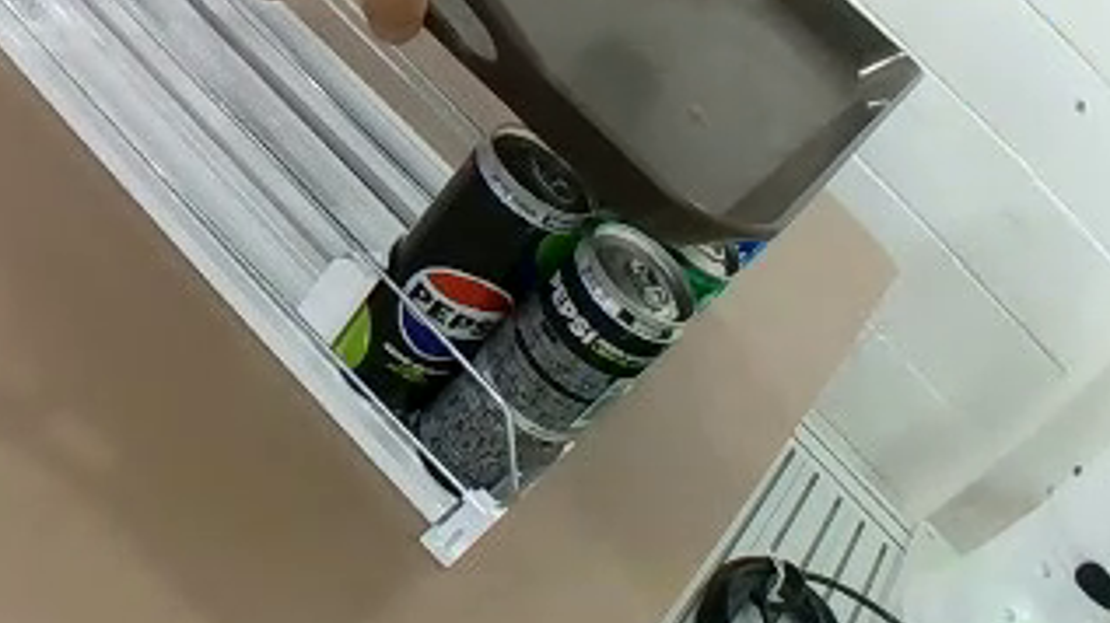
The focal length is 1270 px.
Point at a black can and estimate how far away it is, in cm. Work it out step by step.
Location: (509, 215)
Endpoints: (414, 227), (507, 312)
Size in pixels = sqrt((507 - 414)^2 + (312 - 227)^2) = 126 px
Real size: about 5.2 cm
Depth = focal length * real size / size in pixels = 1270 * 5.2 / 126 = 52.4 cm
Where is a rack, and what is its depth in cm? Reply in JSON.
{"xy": [267, 148], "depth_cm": 66.5}
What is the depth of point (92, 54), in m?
0.63
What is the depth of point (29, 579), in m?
0.42
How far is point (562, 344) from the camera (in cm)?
50.2
